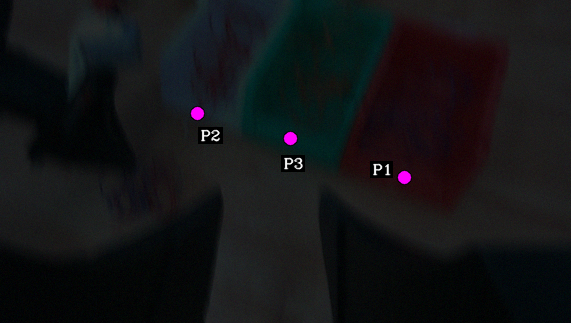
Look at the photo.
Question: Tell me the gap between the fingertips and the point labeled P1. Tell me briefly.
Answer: Around 0.194 metres to the point labeled P1.

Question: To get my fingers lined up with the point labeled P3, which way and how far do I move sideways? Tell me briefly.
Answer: Roughly 0.013 metres right.

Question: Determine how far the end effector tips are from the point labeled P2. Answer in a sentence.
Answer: I'd put it at 0.247 metres.

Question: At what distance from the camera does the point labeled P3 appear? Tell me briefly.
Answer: About 0.326 metres.

